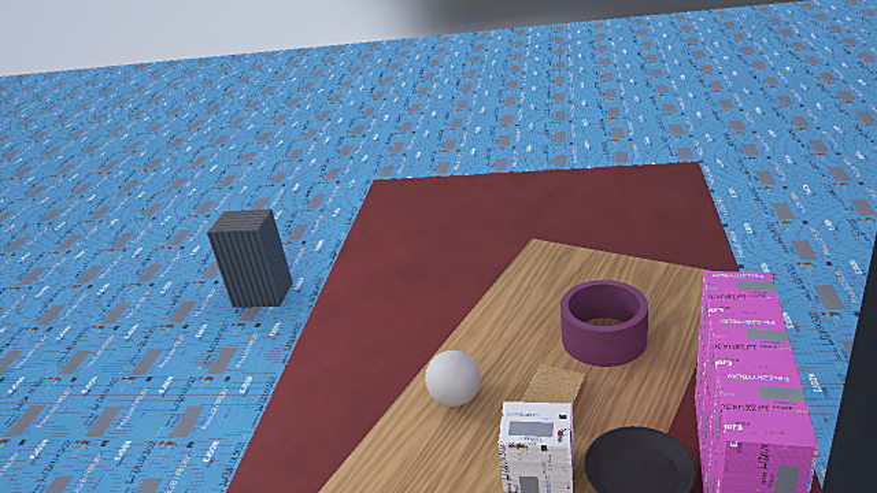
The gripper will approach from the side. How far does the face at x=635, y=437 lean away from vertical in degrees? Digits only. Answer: 49
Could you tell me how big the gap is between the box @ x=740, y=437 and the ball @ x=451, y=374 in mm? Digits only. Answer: 209
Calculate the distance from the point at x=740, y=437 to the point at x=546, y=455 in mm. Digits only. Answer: 182
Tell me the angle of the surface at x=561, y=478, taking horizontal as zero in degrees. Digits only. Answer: 90
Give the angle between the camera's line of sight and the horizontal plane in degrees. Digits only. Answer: 31
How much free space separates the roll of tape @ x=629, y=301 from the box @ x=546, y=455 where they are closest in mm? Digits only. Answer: 122
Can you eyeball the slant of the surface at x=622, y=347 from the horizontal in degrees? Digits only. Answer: 90
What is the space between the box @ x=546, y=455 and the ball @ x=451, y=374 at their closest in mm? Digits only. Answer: 62
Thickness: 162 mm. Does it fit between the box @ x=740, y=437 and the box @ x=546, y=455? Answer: No
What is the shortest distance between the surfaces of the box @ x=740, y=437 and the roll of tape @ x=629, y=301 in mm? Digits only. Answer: 78
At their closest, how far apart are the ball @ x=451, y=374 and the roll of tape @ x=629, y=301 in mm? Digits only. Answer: 108
